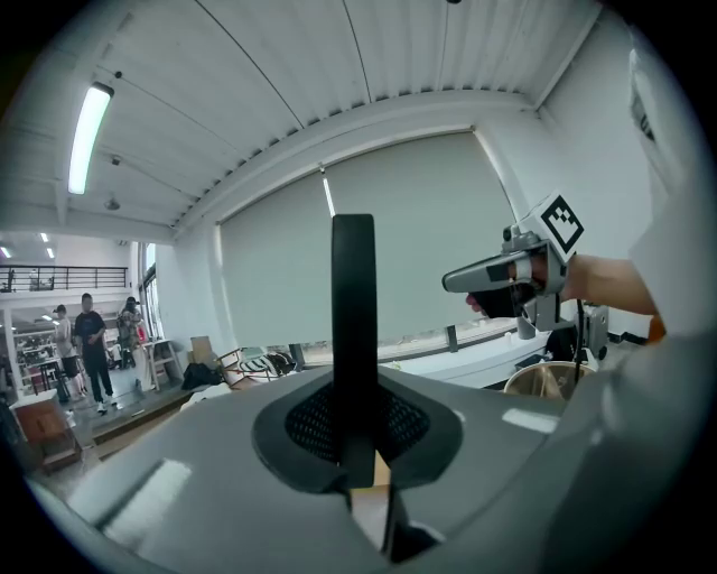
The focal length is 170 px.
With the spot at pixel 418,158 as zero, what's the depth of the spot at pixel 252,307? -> roughly 0.48 metres
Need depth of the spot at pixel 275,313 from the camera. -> roughly 1.83 metres
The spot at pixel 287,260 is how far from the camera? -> roughly 1.77 metres
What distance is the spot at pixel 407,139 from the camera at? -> roughly 1.43 metres
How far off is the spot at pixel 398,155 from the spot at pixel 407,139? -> roughly 0.23 metres
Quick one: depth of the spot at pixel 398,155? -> roughly 1.47 metres
